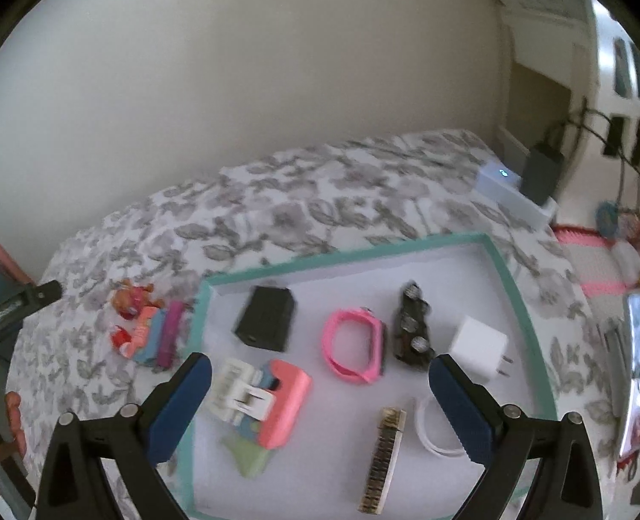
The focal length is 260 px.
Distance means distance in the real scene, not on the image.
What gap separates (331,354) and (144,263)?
0.33 metres

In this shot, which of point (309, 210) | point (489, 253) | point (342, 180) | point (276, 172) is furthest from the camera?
point (276, 172)

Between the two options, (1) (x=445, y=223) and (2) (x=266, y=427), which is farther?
(1) (x=445, y=223)

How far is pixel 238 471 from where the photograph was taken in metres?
0.16

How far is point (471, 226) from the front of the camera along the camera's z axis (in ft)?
0.86

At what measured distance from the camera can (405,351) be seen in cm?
17.1

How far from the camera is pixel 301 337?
0.734 feet

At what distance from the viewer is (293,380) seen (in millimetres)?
181

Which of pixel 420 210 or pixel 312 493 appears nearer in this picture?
pixel 312 493

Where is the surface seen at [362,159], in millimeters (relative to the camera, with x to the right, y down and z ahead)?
(66, -156, 383)

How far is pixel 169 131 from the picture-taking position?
17.26 inches

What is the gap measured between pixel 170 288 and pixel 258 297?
15.8 cm

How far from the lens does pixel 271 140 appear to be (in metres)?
0.47

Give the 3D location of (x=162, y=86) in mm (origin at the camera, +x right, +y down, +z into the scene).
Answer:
(-306, -348, 364)

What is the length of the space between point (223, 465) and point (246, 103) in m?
0.54

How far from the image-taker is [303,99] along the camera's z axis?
0.42 m

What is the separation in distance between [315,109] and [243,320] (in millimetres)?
399

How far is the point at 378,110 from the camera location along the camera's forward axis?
16.85 inches

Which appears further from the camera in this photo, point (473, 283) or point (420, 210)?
point (420, 210)

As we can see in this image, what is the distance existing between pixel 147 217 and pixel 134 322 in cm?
26.0

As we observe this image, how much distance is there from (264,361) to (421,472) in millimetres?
161

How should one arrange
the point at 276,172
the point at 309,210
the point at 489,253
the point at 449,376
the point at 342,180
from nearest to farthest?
1. the point at 449,376
2. the point at 489,253
3. the point at 309,210
4. the point at 342,180
5. the point at 276,172

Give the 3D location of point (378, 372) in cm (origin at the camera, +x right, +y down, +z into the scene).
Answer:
(4.3, 8.2, 17.6)
